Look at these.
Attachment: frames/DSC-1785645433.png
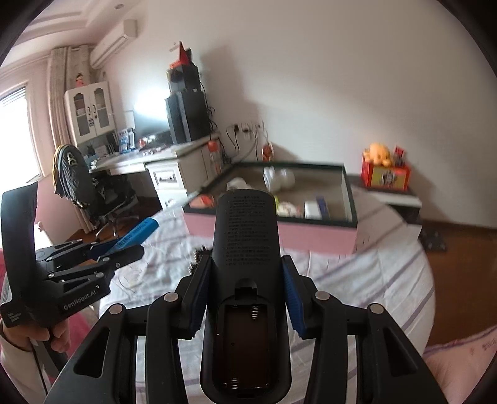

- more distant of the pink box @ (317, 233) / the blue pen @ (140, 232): the pink box
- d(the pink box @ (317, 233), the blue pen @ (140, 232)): 221 mm
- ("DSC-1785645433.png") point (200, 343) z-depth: 165 mm
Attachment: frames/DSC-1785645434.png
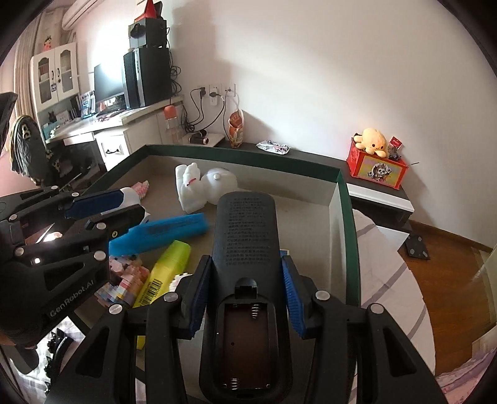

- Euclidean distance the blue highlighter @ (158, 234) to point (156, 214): 67 mm
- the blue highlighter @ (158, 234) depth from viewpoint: 159 mm
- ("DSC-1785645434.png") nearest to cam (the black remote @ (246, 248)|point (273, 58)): the black remote @ (246, 248)
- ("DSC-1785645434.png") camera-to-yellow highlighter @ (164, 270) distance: 144 mm
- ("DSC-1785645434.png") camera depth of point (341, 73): 732 mm
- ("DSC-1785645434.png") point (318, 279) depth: 156 mm
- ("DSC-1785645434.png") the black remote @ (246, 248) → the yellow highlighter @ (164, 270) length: 78 mm
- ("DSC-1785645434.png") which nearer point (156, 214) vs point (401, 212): point (156, 214)
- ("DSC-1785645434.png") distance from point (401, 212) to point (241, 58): 1226 mm
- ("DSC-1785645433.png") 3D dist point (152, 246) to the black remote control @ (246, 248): 272 mm
